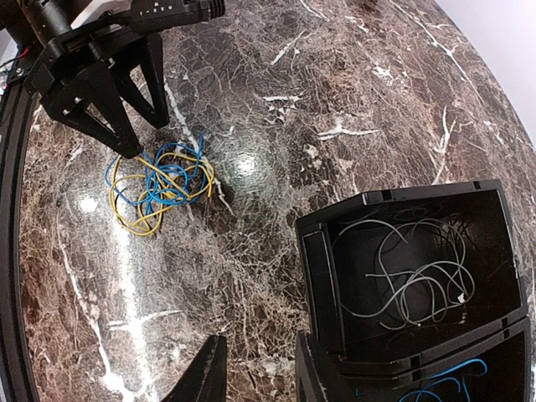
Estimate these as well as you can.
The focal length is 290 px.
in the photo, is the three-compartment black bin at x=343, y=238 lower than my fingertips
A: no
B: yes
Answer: A
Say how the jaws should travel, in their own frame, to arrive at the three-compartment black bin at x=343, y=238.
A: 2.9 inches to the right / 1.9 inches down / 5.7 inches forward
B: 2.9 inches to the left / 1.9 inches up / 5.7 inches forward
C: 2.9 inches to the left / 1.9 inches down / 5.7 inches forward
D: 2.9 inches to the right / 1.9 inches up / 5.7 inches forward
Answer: A
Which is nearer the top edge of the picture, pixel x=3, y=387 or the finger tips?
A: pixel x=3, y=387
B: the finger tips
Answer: B
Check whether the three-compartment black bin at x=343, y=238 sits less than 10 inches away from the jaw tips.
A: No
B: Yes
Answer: B
